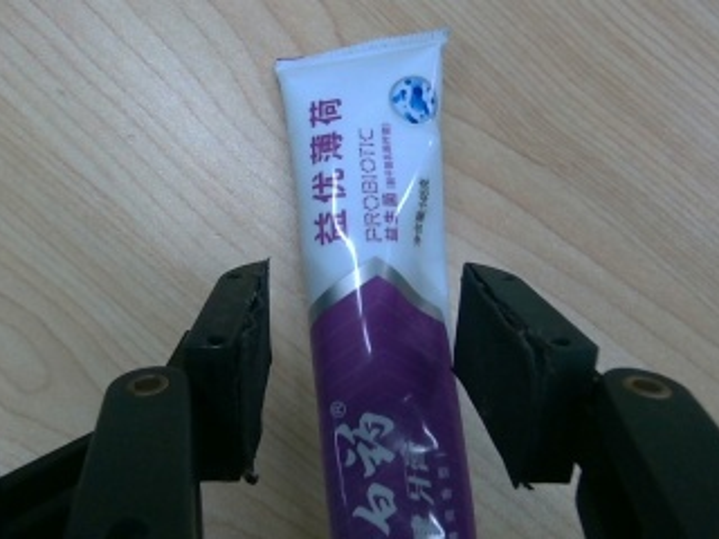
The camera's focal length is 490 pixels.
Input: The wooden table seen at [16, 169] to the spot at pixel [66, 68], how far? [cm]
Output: roughly 3.2 centimeters
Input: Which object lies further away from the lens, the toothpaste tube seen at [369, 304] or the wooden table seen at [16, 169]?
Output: the wooden table
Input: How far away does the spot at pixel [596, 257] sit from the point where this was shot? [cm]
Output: roughly 14.0 centimeters
